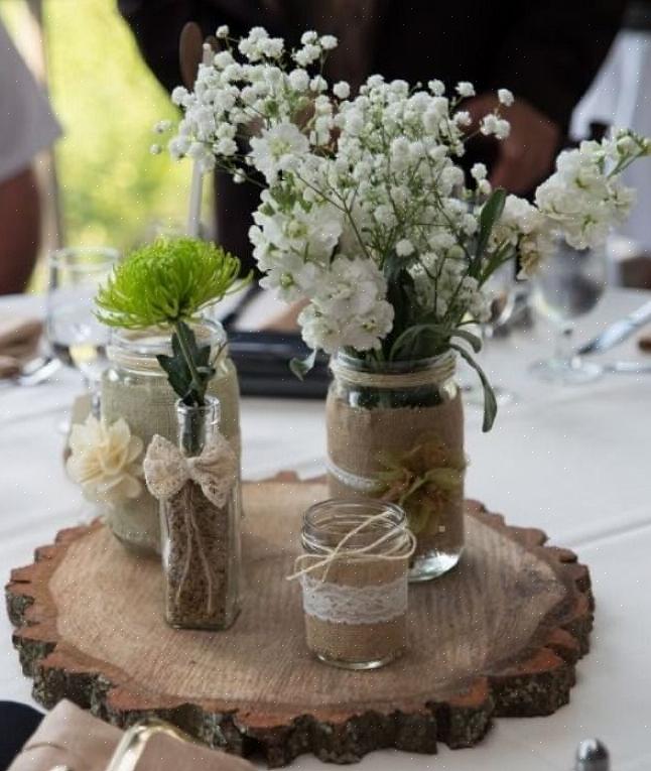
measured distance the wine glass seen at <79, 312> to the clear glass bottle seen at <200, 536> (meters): 0.42
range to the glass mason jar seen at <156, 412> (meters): 1.26
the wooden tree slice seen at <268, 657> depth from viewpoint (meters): 1.16
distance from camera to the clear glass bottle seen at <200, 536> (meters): 1.17
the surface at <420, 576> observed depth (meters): 1.25
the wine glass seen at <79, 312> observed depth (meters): 1.55
